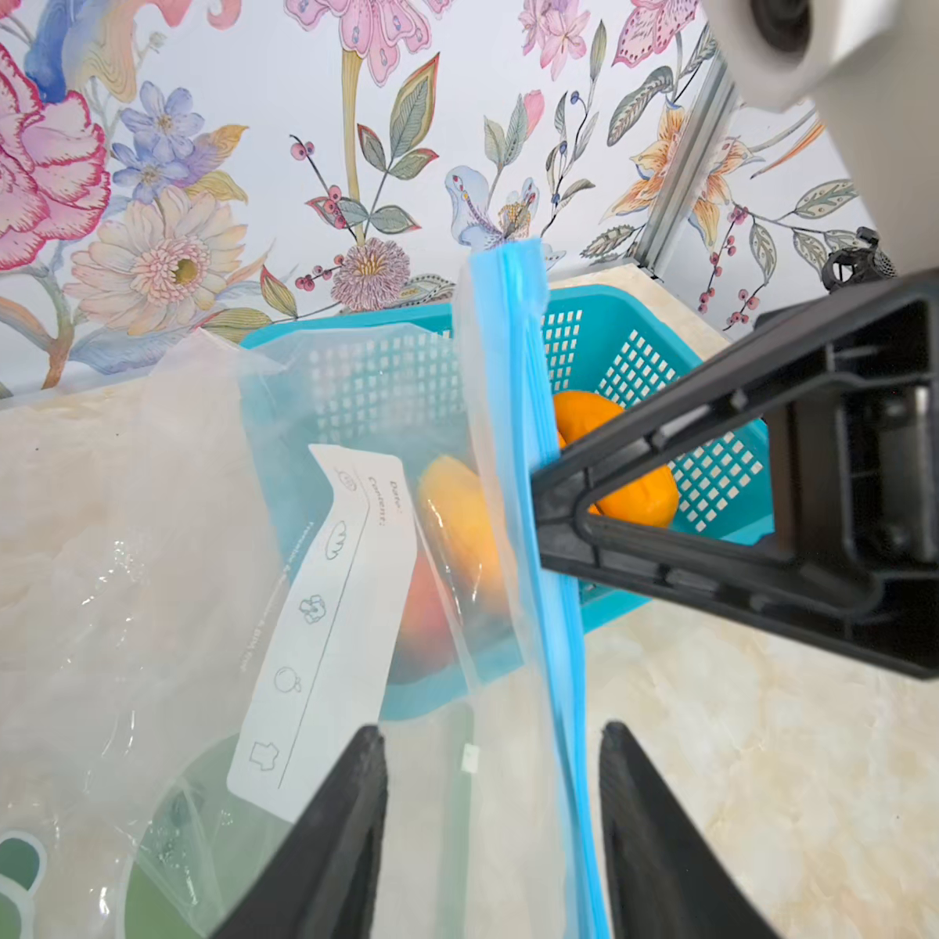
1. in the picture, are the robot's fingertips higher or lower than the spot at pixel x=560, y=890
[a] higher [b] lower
a
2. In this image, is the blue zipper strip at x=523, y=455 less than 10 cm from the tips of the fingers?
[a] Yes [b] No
a
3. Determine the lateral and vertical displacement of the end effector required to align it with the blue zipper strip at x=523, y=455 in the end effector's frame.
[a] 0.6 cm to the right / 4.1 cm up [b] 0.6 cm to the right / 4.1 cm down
a
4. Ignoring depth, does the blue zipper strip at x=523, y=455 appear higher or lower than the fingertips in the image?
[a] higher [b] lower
a
